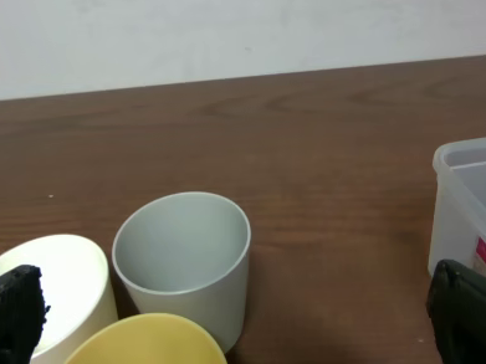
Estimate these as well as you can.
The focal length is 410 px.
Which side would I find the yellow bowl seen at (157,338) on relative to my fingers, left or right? Left
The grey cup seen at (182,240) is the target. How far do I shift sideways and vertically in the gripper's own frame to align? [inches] 1.2 in left, then 4.1 in down
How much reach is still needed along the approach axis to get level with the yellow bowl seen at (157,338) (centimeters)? 5.4 cm
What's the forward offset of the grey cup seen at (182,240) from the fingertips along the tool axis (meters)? 0.139 m
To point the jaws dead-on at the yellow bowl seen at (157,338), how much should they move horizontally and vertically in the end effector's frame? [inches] 1.2 in left, then 3.5 in down
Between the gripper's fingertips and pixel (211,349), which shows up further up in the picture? The gripper's fingertips
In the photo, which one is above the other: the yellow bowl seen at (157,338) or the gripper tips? The gripper tips
